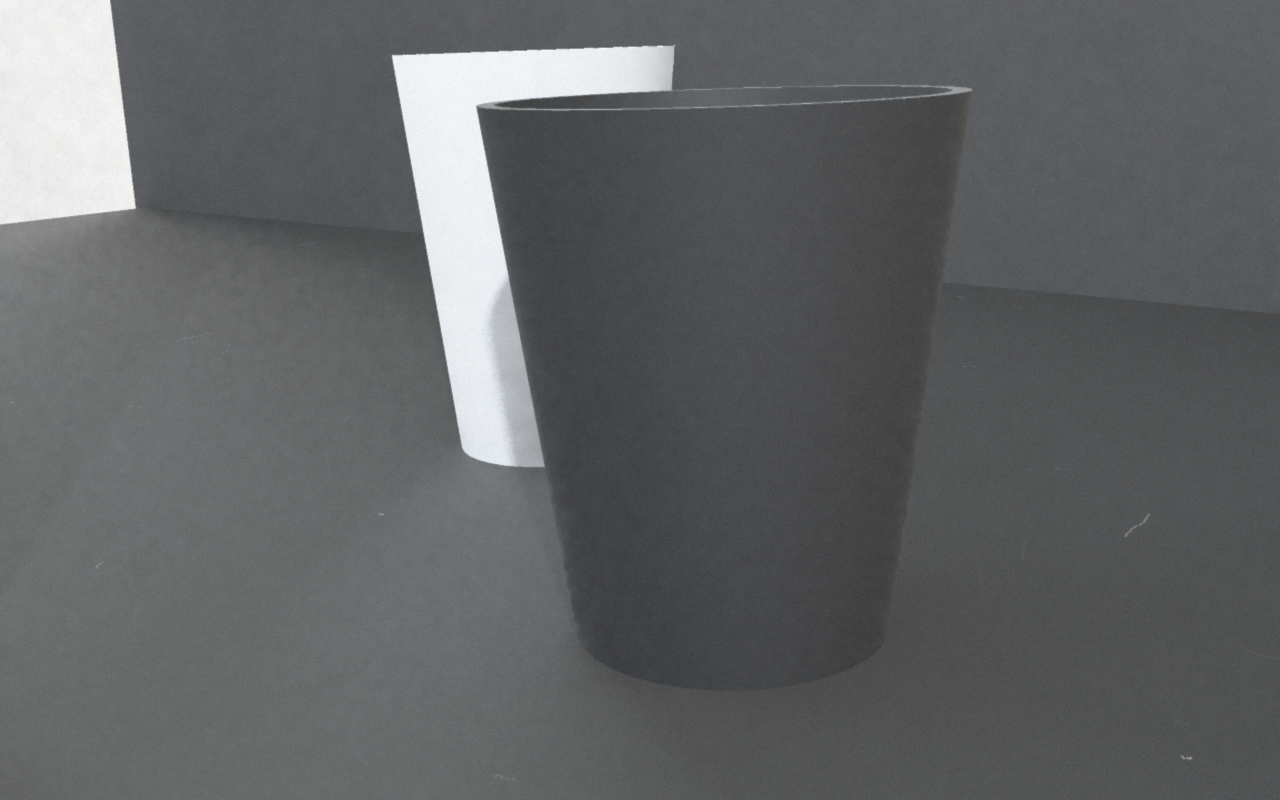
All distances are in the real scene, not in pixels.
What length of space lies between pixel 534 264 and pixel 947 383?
23.3 cm

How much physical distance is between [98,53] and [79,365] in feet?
11.824

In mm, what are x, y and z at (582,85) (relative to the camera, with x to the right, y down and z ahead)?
(-13, -73, 321)

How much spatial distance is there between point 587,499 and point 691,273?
4.5cm

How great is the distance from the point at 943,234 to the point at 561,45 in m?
0.522

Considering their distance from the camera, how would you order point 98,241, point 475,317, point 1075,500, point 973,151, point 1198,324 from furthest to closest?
point 98,241
point 973,151
point 1198,324
point 475,317
point 1075,500

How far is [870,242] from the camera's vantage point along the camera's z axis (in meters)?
0.205

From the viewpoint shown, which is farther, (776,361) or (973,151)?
(973,151)

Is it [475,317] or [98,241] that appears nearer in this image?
[475,317]

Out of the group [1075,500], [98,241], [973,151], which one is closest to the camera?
[1075,500]

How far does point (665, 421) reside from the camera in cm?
21.1

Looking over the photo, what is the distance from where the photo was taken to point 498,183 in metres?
0.220

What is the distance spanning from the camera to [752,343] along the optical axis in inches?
8.06

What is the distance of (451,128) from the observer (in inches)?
12.89

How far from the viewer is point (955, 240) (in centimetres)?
58.6

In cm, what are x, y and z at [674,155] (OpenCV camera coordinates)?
(0.5, -3.4, 19.5)

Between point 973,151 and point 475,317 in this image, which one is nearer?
point 475,317

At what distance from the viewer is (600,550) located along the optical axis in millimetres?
228

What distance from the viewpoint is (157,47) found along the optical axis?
95.9cm

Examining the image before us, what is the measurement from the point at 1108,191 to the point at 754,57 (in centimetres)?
17.7

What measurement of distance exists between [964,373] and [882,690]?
22.4cm

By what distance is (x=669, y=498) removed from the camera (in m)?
0.216

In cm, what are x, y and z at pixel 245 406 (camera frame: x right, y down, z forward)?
(-12.0, 0.2, 42.4)
